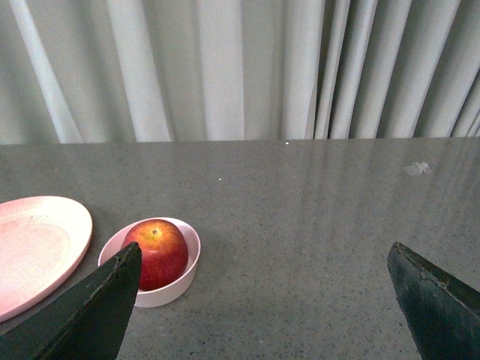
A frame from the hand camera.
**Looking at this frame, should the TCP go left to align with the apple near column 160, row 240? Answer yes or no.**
Yes

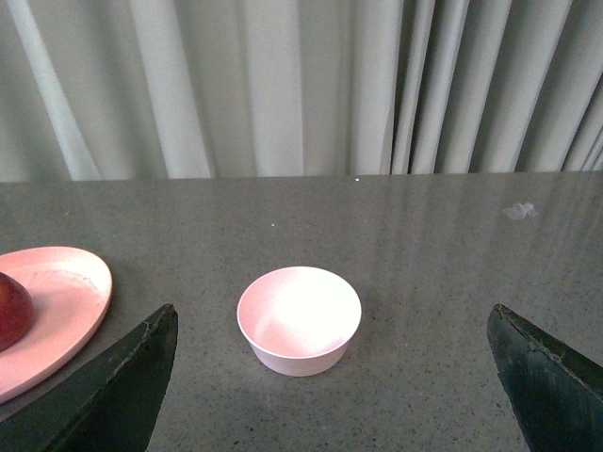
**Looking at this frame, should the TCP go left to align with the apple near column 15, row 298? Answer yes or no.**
Yes

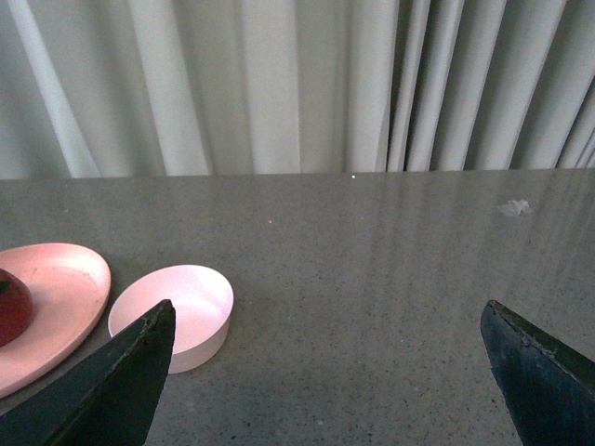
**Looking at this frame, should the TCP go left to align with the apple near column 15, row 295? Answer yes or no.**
Yes

